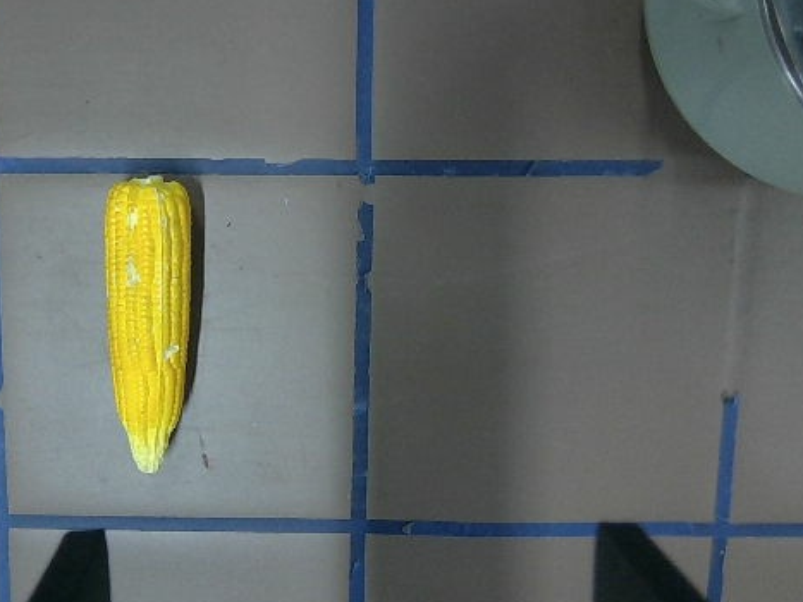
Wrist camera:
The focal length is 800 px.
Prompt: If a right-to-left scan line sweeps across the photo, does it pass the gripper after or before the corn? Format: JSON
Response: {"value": "before"}

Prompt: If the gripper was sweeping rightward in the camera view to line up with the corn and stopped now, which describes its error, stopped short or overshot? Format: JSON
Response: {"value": "overshot"}

